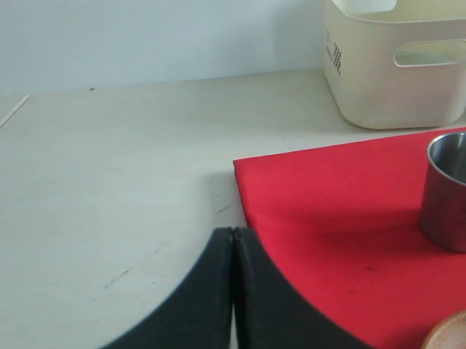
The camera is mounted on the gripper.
Q: If the photo were rotated a quarter turn counterclockwise, would the cup end up nearer the bottom or top?
A: Top.
Q: When the gripper slides sideways to push the cup, which side of the gripper leads, right or left, from the camera's view?
A: Right.
